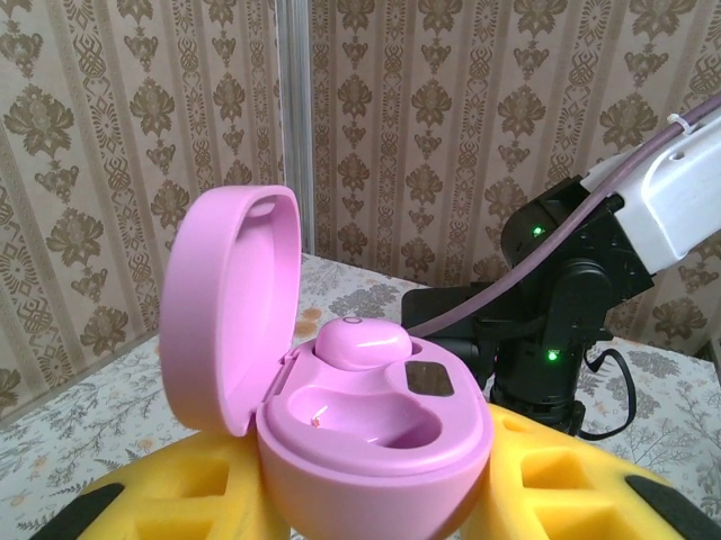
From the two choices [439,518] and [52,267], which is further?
[52,267]

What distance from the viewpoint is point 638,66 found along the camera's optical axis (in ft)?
1.833

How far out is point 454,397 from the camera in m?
0.076

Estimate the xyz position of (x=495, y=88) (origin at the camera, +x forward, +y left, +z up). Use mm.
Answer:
(649, -194, 272)

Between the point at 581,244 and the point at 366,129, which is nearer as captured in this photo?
the point at 581,244

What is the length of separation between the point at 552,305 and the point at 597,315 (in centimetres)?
2.7

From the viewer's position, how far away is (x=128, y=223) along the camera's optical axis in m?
0.588

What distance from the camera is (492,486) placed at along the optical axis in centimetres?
6.1

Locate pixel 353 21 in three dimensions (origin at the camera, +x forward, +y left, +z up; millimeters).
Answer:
(710, 18, 406)

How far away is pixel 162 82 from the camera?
583mm

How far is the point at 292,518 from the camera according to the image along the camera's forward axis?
64 millimetres

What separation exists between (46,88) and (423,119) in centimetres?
50.8

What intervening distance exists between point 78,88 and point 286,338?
545 mm

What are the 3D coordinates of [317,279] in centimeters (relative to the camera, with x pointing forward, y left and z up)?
(77.8, 8.3, -1.6)

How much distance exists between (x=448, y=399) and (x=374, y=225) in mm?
781

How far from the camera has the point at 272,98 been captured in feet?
2.547

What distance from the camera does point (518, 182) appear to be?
2.250ft

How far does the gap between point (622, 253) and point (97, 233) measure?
0.576 metres

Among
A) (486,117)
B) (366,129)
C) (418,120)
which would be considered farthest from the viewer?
(366,129)

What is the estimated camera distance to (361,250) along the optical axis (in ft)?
2.917

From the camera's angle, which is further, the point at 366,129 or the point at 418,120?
the point at 366,129

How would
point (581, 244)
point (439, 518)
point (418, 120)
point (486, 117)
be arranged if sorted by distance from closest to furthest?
point (439, 518)
point (581, 244)
point (486, 117)
point (418, 120)

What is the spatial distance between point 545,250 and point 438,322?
7.7cm
